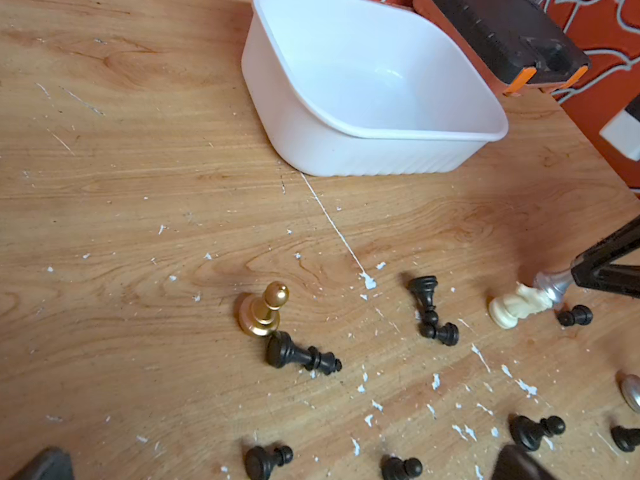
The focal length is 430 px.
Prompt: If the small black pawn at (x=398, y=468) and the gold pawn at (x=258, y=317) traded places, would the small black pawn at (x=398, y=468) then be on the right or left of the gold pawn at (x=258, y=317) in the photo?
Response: Left

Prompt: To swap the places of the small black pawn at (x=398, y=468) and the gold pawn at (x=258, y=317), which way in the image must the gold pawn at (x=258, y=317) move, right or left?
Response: Right

